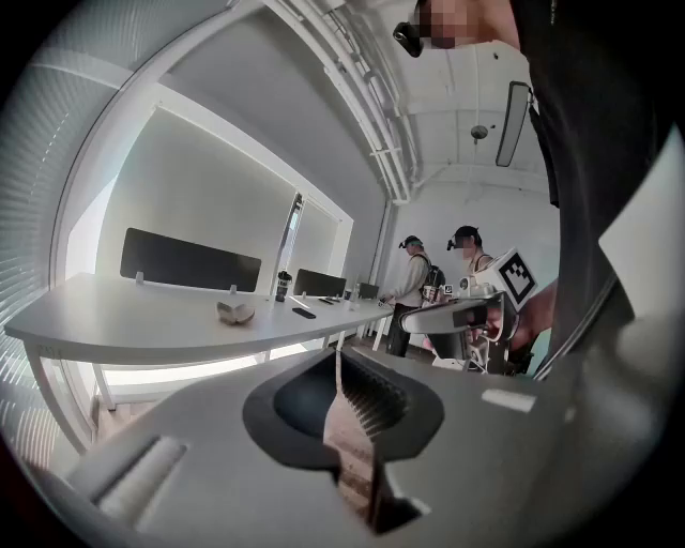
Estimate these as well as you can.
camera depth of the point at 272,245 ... 128 cm
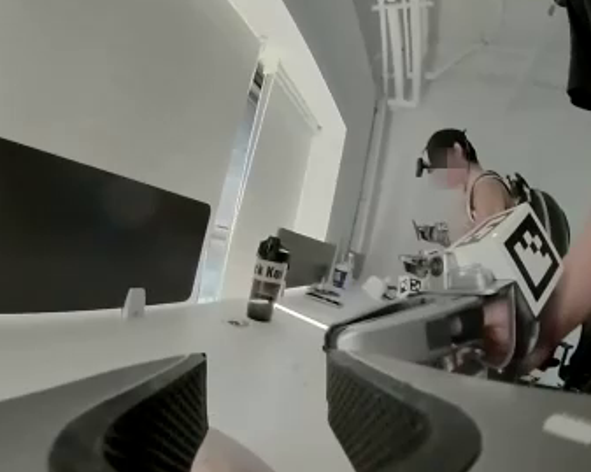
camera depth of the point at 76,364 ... 25 cm
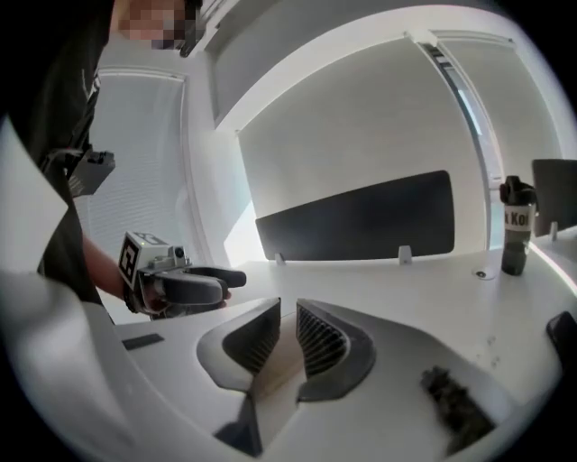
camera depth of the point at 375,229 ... 38 cm
